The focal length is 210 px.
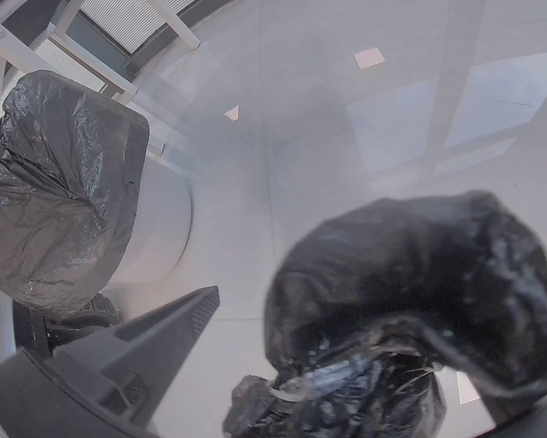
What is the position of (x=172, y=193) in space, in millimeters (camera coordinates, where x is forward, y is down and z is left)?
(294, -33, 144)

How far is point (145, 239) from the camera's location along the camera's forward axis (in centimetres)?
25.3

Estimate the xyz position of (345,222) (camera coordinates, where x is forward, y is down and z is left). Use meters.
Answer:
(0.197, 0.004, -0.068)

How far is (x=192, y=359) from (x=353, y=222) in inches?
10.86

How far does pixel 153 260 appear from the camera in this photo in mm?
281

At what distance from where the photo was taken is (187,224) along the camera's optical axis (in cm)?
31.5

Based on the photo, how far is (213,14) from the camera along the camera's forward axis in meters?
0.531

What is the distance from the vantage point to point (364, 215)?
0.187m

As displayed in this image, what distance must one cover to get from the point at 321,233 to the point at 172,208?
0.673 ft

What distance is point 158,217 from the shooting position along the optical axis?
0.875ft

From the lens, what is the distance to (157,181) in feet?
0.882

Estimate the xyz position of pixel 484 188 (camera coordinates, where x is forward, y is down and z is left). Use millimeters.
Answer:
(132, -20, -188)

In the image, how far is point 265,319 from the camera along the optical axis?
0.751ft

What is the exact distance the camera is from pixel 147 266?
279 millimetres
